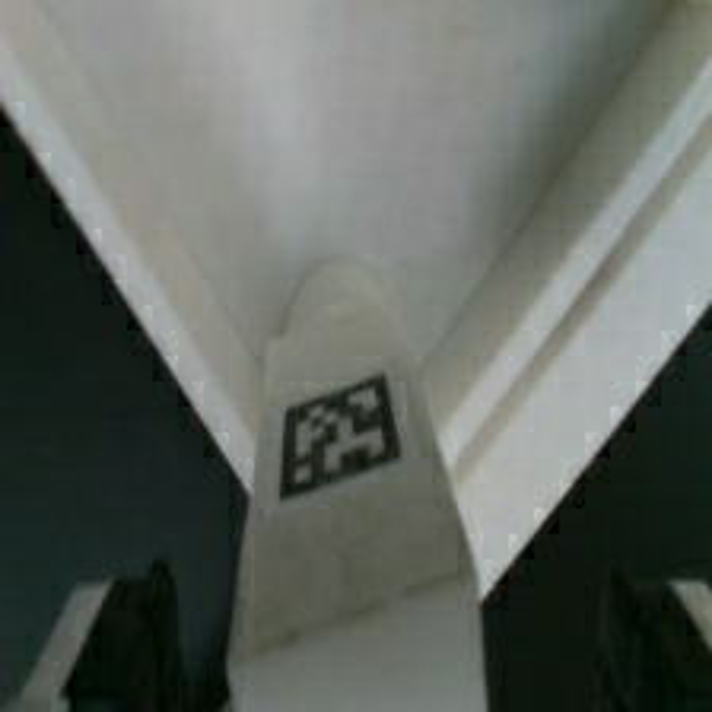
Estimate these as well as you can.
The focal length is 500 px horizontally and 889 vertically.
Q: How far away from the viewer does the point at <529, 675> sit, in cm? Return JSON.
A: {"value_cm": 18}
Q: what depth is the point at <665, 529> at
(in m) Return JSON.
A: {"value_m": 0.17}
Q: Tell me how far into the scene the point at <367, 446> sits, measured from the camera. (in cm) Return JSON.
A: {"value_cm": 9}
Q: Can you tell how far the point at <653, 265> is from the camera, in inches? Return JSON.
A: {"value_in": 5}
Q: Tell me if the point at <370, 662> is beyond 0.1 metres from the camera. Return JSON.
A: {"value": false}
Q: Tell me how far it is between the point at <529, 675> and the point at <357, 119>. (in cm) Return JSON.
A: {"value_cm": 13}
